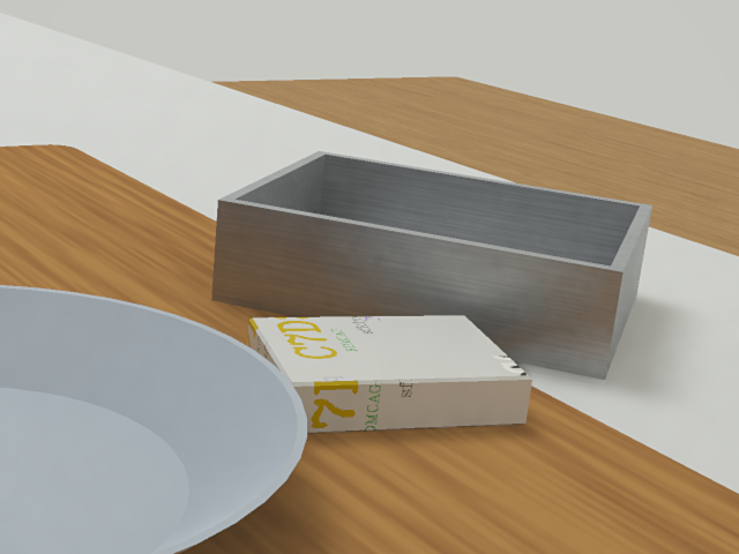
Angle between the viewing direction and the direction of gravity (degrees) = 73
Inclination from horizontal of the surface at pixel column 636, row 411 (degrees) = 0
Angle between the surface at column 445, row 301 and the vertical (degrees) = 0
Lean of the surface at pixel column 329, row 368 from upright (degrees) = 90
